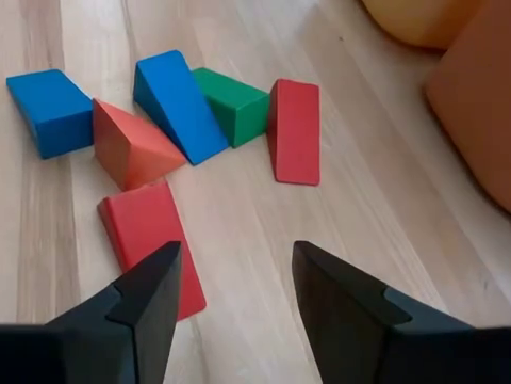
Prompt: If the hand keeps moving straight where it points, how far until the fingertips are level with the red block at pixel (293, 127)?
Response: About 11.3 centimeters, forward only.

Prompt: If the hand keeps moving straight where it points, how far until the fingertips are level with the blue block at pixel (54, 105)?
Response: About 7.4 centimeters, forward only.

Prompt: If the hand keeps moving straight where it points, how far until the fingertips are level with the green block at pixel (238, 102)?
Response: About 10.5 centimeters, forward only.

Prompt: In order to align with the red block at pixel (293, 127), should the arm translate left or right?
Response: Right, I think.

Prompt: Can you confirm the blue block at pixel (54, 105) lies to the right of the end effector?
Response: No.

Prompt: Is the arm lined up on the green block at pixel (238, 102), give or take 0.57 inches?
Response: No.

